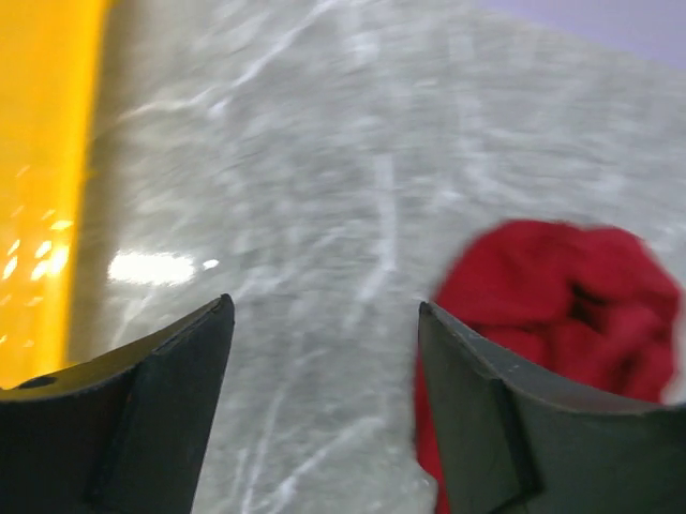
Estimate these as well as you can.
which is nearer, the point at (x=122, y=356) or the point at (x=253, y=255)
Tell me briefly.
Closer: the point at (x=122, y=356)

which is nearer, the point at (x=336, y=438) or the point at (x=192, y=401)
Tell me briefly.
Closer: the point at (x=192, y=401)

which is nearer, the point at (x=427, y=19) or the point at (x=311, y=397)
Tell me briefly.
Closer: the point at (x=311, y=397)

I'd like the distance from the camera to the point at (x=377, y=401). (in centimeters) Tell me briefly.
Around 34.7cm.

